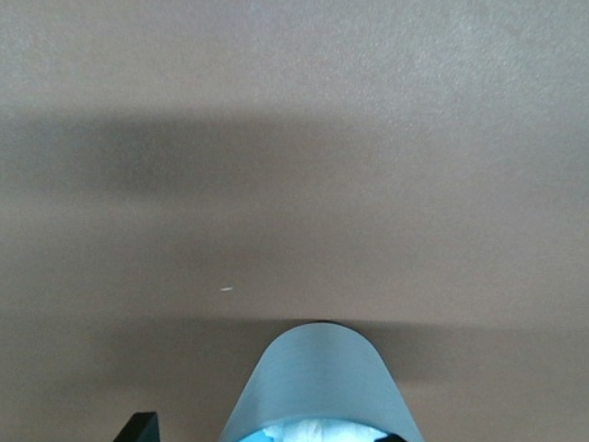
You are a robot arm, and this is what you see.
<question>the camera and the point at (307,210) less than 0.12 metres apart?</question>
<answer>No</answer>
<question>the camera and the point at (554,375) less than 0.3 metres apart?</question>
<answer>Yes</answer>
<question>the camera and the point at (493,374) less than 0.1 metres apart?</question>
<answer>No</answer>
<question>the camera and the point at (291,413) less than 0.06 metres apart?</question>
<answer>No</answer>
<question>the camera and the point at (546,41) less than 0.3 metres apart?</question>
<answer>Yes</answer>
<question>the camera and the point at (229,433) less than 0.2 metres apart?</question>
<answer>Yes</answer>
